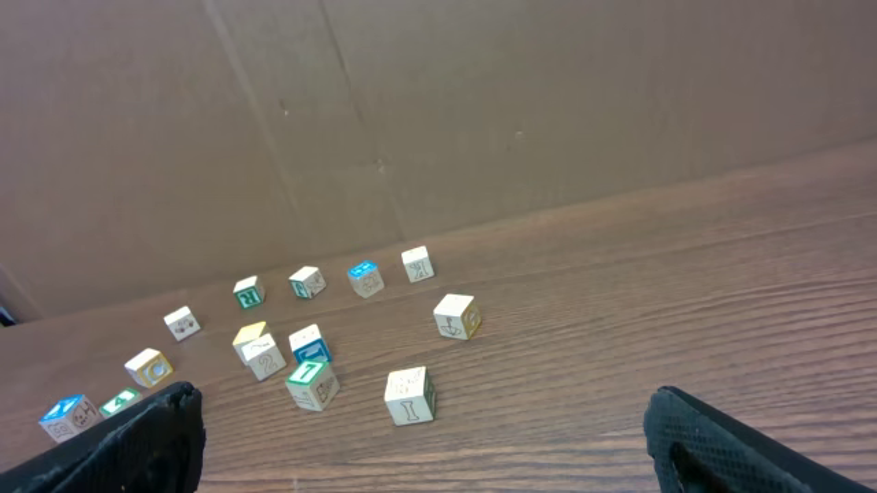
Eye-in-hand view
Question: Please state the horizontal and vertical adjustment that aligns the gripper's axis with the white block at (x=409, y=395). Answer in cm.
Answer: 2.0 centimetres to the left; 16.5 centimetres down

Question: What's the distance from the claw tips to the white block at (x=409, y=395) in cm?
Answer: 24.4 centimetres

